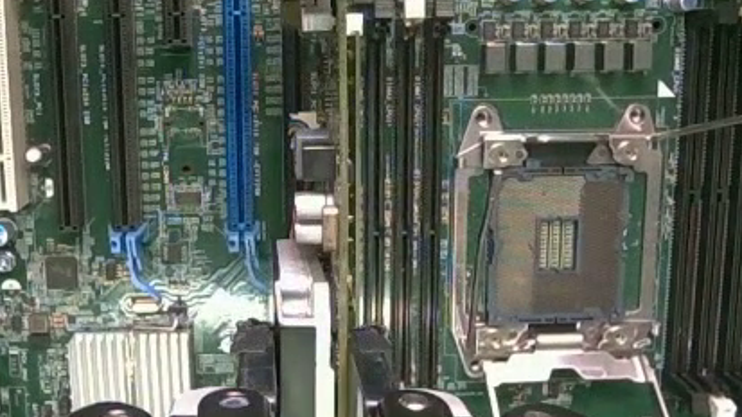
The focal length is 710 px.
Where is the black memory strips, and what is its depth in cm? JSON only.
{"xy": [405, 160], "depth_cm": 25.6}
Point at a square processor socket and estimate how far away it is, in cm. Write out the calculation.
Position in the image: (566, 232)
Endpoints: (555, 366), (558, 132)
Size in the image = sqrt((558 - 555)^2 + (366 - 132)^2) = 234 px
Actual size ≈ 8.7 cm
Depth = focal length * actual size / size in the image = 710 * 8.7 / 234 = 26.4 cm
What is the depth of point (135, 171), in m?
0.255
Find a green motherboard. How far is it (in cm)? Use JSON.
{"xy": [162, 232], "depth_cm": 25.9}
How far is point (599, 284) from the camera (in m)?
0.263
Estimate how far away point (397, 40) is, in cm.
24.8
